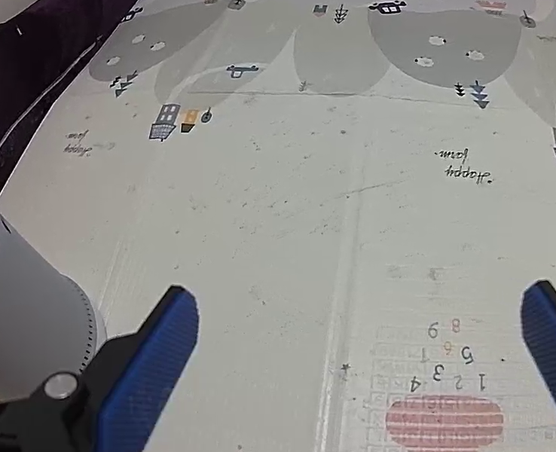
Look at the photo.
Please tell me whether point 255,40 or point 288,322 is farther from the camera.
point 255,40
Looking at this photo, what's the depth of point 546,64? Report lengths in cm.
89.2
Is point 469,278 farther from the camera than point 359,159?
Nope.
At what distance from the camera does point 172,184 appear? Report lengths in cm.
83.9
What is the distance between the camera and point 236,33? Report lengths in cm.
109.0
